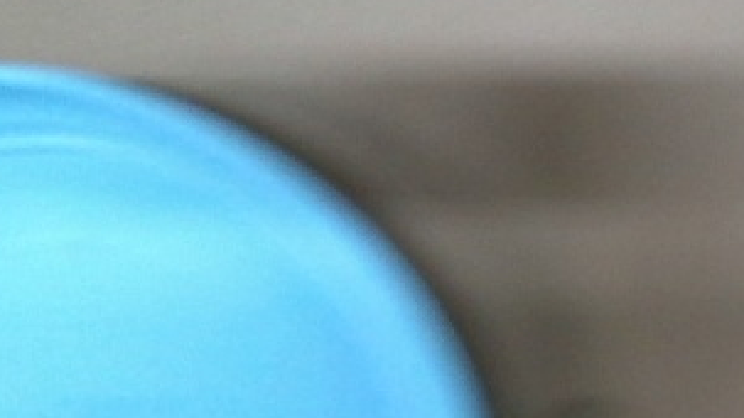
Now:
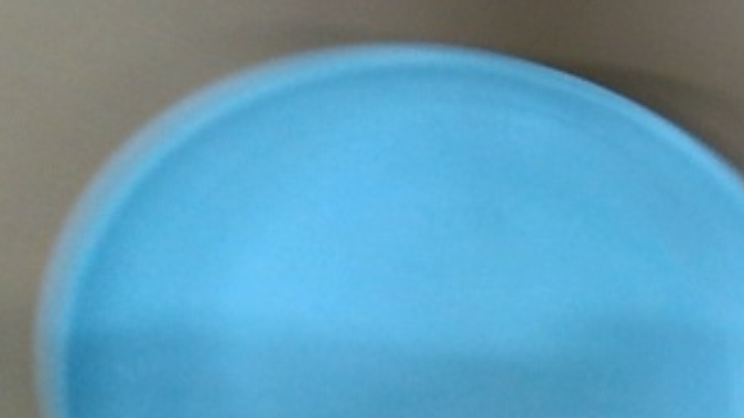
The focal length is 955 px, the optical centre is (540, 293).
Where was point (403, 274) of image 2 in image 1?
[0, 331]
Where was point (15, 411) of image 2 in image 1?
out of view
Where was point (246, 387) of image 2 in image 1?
out of view
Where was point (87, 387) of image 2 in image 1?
out of view
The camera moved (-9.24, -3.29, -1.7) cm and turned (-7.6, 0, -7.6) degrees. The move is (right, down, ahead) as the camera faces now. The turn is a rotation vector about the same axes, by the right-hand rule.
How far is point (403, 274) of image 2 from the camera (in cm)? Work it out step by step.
Same point in image 1: (0, 331)
Lens distortion: small
Corrected for the turn = (0, 331) rotated by (7.6, 0, 7.6) degrees = (4, 132)
Disparity in x = 4 - 403 = -399 px
Pixels from centre = 4 - 540 = -536 px
Depth = (focal length * move right - pixels from centre * move ahead) / disparity = (955 * (-9.24) - (-536) * (-1.7)) / (-399) = (-8824.2 - 911.2) / (-399) = -9735.4 / (-399) = 24.4 cm
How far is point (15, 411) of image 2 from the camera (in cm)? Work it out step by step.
Same point in image 1: out of view, so can't triangulate
Depth by eye ~ 26.9 cm
